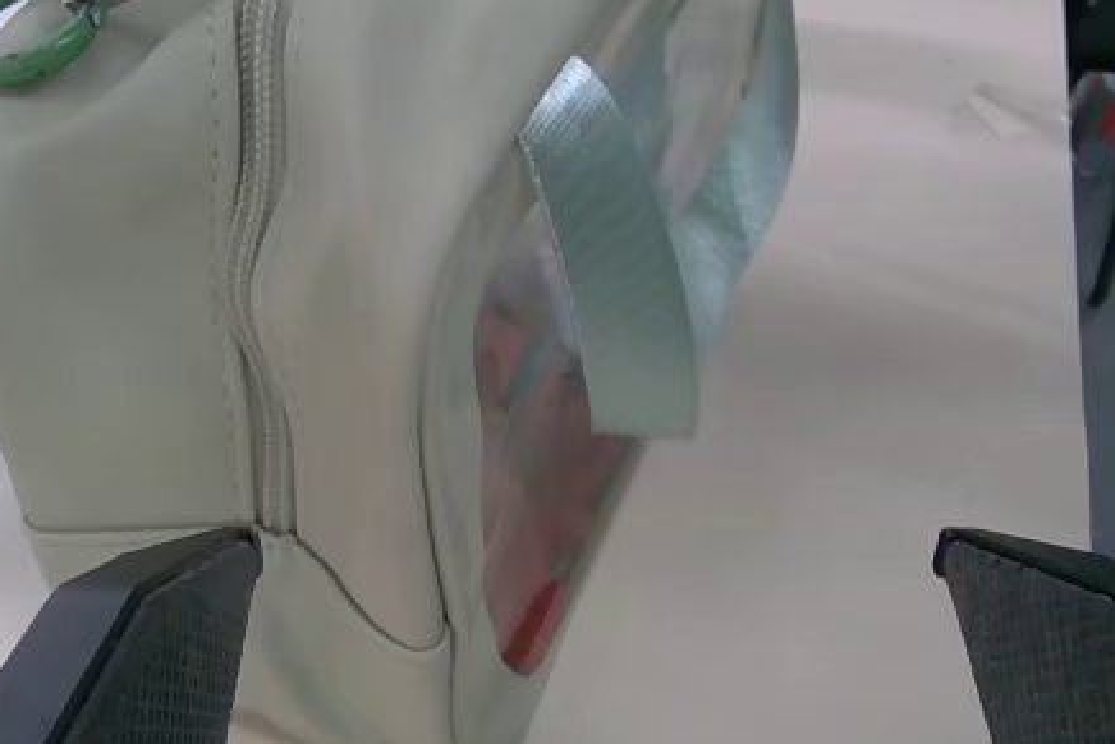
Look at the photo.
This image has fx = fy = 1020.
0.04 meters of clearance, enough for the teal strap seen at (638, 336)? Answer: yes
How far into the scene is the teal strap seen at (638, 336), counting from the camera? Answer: 0.175 meters, roughly.
